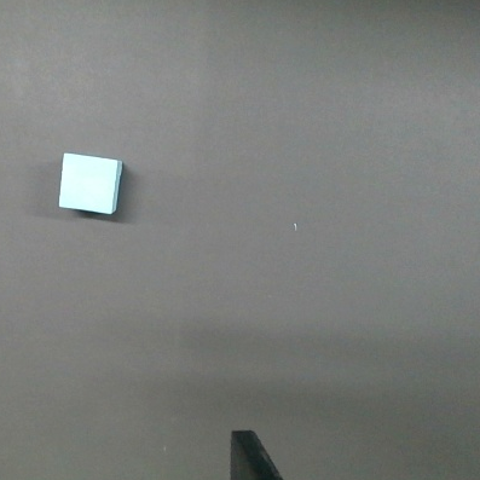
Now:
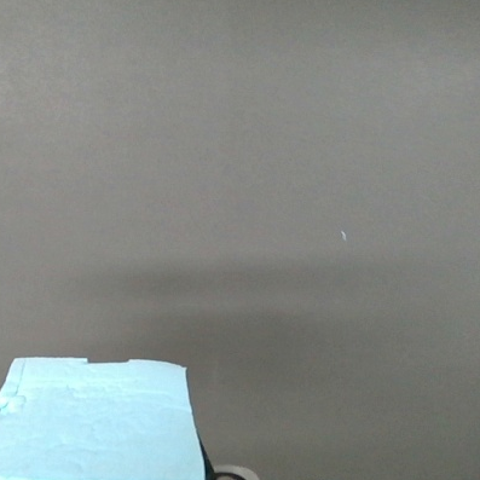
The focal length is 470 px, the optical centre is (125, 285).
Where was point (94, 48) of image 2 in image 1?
[97, 56]
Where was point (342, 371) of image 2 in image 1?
[290, 345]
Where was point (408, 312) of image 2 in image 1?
[350, 298]
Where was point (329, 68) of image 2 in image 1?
[287, 84]
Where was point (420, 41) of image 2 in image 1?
[364, 68]
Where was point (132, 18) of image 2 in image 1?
[128, 35]
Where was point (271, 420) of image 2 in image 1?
[224, 382]
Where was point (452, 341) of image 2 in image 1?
[390, 329]
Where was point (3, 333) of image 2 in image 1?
[4, 279]
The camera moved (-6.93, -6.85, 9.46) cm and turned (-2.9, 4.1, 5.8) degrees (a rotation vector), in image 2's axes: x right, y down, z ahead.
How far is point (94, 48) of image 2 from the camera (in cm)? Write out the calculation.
Match in image 1: (97, 56)
Lens distortion: small
With the camera's turn undone = (97, 56) rotated by (2.9, -4.1, -5.8) degrees = (37, 30)
Shift in x = 37 - 94 = -57 px
Pixels from centre = 37 - 125 = -88 px
Depth = (focal length * move right - pixels from centre * move ahead) / shift = (470 * (-6.93) - (-88) * 9.46) / (-57) = (-3257.1 - (-832.48)) / (-57) = -2424.62 / (-57) = 42.5 cm
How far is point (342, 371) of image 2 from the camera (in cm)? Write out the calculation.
Match in image 1: (290, 345)
Lens distortion: small
With the camera's turn undone = (290, 345) rotated by (2.9, -4.1, -5.8) degrees = (256, 305)
Shift in x = 256 - 342 = -86 px
Pixels from centre = 256 - 125 = 131 px
Depth = (focal length * move right - pixels from centre * move ahead) / shift = (470 * (-6.93) - 131 * 9.46) / (-86) = (-3257.1 - 1239.26) / (-86) = -4496.36 / (-86) = 52.3 cm
